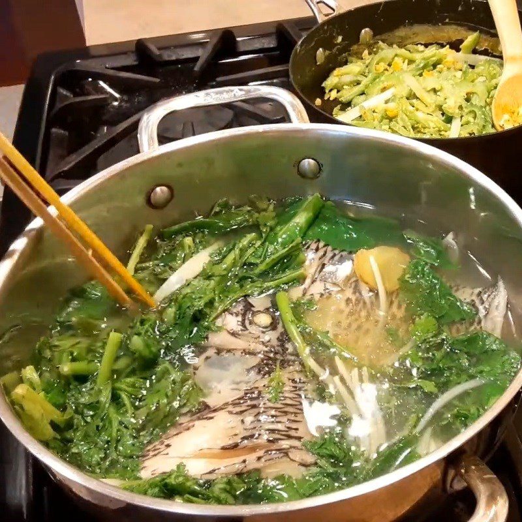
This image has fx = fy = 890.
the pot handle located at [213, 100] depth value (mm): 627
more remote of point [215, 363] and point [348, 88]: point [348, 88]
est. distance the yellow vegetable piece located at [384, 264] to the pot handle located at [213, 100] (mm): 167
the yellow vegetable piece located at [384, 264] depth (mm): 628
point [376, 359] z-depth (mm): 586
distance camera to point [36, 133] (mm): 726
